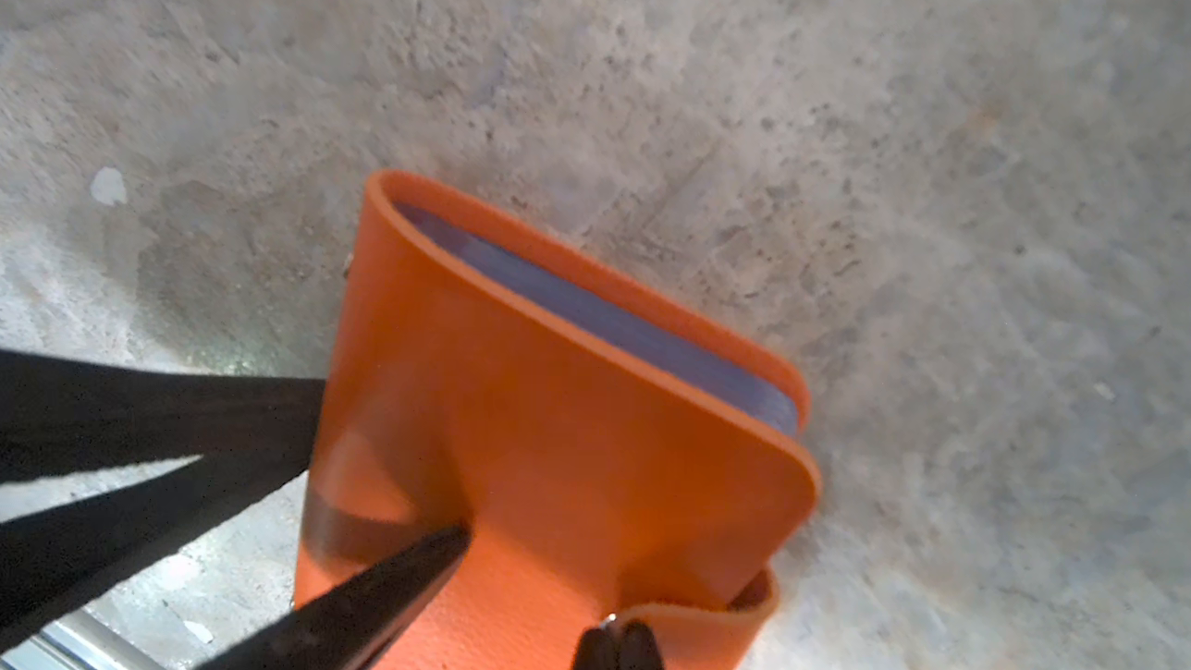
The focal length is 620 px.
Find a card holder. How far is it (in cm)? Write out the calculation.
Position in the image: (565, 442)
Opposite edges: (321, 424), (754, 640)
Span in the image = sqrt((754 - 321)^2 + (640 - 424)^2) = 484 px
True span ≈ 7.6 cm
Distance from the camera = focal length * true span / span in the image = 620 * 7.6 / 484 = 9.7 cm
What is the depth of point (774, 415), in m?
0.09
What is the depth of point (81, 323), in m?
0.13
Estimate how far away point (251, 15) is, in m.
0.10
